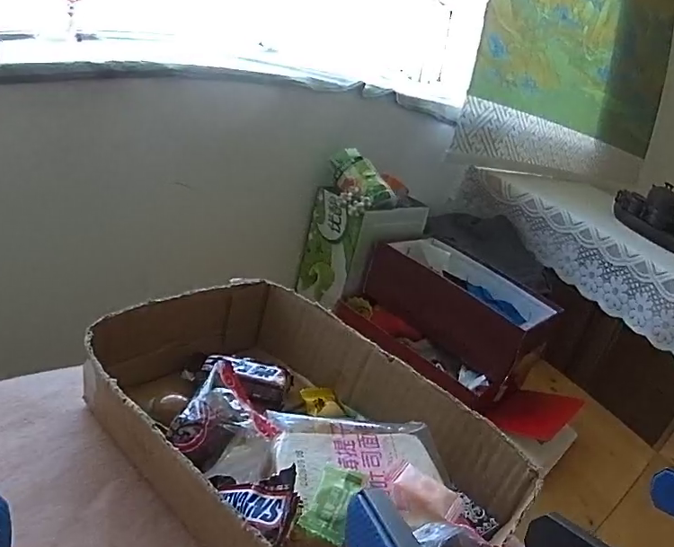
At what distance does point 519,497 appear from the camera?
30.9 centimetres

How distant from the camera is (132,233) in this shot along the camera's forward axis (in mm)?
778

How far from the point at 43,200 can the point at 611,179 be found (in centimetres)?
185.1

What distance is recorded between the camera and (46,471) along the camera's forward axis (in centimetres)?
27.6

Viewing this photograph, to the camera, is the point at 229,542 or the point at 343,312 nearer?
the point at 229,542

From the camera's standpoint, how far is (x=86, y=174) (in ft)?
2.260

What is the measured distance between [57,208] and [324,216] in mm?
467

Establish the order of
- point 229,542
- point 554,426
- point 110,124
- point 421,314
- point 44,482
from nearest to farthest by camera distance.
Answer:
point 229,542, point 44,482, point 110,124, point 554,426, point 421,314

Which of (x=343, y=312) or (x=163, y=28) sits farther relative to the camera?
(x=163, y=28)

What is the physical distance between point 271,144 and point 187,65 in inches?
8.03

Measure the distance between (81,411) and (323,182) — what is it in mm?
729

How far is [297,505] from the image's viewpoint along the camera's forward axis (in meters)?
0.247

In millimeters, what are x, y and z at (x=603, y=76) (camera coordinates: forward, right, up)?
(1536, 878, 627)

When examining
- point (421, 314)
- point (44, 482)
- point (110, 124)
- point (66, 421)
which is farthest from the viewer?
point (421, 314)

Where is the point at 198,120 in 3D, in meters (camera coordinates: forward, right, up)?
(0.775, -0.193, 0.228)

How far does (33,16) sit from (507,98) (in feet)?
3.796

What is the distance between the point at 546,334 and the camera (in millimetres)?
893

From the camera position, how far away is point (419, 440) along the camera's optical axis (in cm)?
32.3

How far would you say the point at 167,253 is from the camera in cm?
83.7

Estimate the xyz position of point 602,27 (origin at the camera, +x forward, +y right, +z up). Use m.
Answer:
(1.428, 0.852, 0.747)

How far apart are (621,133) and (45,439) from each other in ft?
6.675

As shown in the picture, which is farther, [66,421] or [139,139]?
[139,139]

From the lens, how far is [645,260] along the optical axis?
3.219 ft
